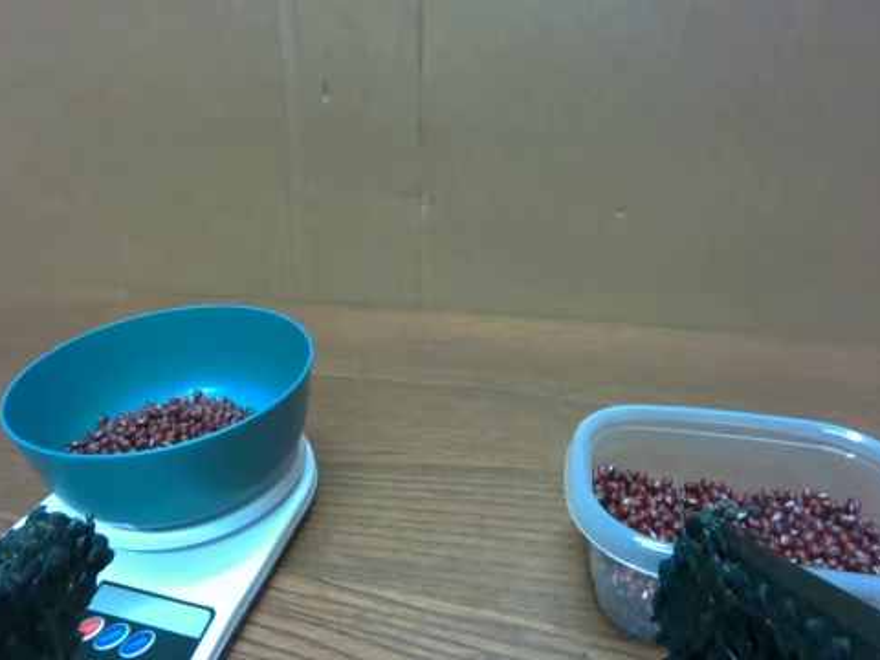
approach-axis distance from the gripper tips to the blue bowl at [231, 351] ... 29.1 centimeters
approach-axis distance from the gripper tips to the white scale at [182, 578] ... 14.6 centimeters
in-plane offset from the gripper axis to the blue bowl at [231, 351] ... left: 10.8 centimeters / down: 11.3 centimeters
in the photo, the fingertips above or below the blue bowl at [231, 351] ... below
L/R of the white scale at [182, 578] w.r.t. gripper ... left
